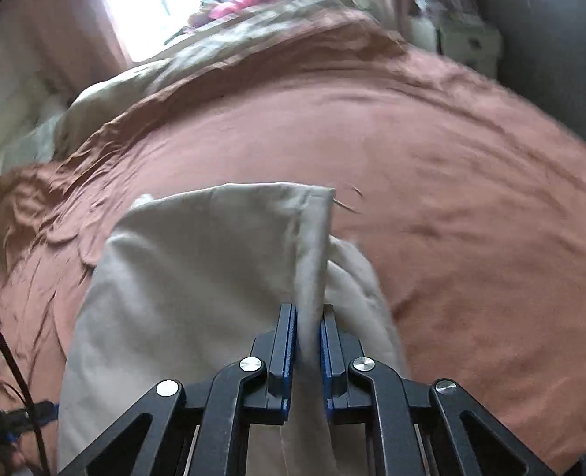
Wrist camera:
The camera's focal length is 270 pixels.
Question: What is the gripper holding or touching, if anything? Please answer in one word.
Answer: Fabric

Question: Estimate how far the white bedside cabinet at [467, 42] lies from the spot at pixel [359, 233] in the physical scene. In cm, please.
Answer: ~137.5cm

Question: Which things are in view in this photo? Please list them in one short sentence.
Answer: The photo shows a black gripper, a light greyish-beige piece of fabric, a bed with a brownish-pink cover, and a pale bedside cabinet in the background.

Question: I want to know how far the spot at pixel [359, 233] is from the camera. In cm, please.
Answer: ~26.9cm

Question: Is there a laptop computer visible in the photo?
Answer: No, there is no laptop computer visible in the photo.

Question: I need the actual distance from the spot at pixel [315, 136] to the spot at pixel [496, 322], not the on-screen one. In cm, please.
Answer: ~34.7cm

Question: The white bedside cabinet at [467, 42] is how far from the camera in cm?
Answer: ~89.6cm

